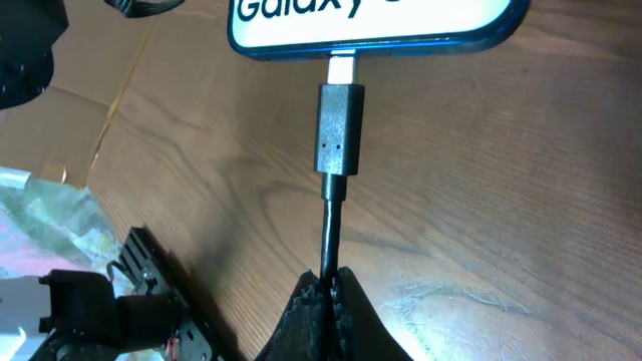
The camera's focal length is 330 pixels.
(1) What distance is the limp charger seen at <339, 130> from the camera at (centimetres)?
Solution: About 8.7cm from the camera.
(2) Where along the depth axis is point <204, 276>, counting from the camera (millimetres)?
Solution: It's about 424mm away.
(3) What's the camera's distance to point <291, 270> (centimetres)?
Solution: About 33.9cm.
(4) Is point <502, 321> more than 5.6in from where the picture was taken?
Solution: yes
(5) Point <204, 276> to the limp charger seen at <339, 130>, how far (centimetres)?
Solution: About 39.6cm apart.
